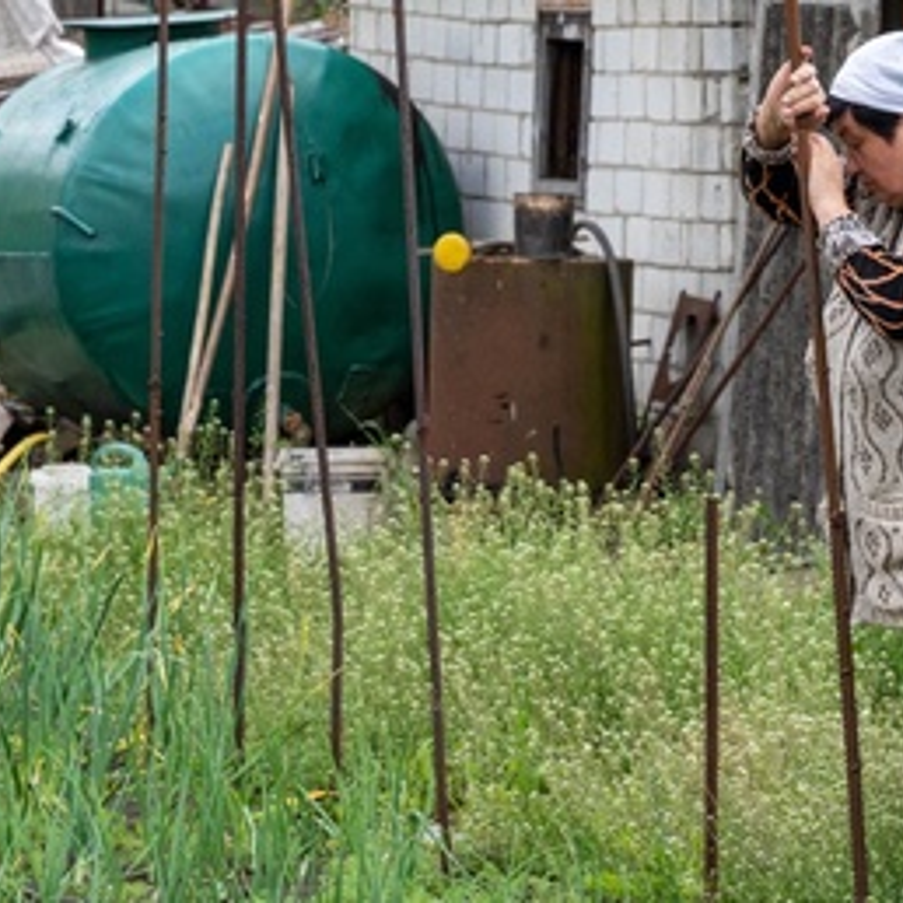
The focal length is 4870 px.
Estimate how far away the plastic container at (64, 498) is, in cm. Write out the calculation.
Edges: (59, 462), (59, 526)
Real span ≈ 18.3 cm
Span in pixels = 526 - 462 = 64 px
Depth = focal length · real span / span in pixels = 4870 · 18.3 / 64 = 1392.5 cm
